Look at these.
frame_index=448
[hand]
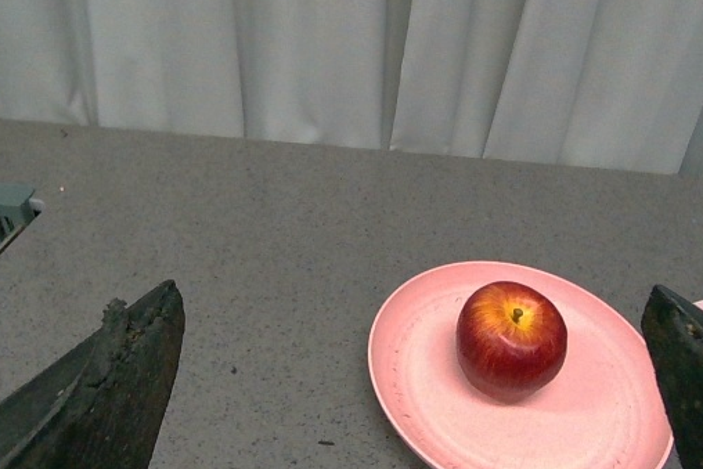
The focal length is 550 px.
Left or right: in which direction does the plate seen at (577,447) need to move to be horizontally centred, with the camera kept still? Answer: left
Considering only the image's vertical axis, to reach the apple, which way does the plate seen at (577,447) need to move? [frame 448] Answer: up
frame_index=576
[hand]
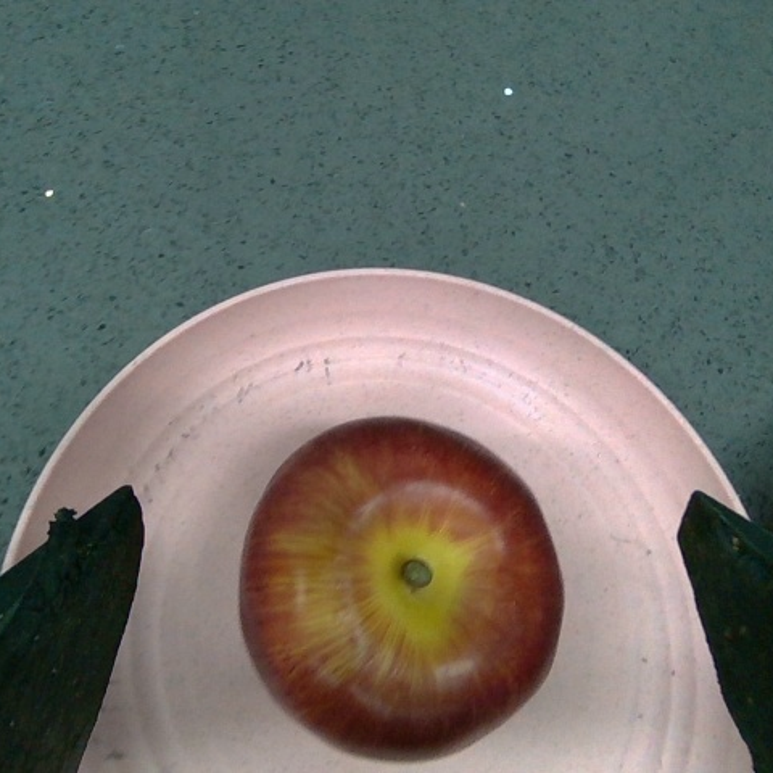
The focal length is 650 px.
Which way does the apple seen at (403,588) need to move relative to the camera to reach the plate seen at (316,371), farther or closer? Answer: farther
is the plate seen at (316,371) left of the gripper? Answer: yes
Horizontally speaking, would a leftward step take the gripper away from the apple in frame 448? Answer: yes
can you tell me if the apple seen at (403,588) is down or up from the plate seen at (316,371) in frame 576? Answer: down
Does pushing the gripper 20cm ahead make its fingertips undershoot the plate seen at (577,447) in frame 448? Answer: no
